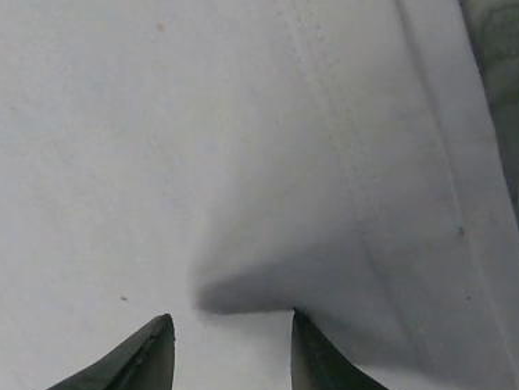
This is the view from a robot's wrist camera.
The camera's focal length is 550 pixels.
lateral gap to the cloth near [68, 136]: 4 centimeters left
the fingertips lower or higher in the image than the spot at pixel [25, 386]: higher
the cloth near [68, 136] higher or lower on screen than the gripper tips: higher
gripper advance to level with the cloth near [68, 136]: 4 centimeters
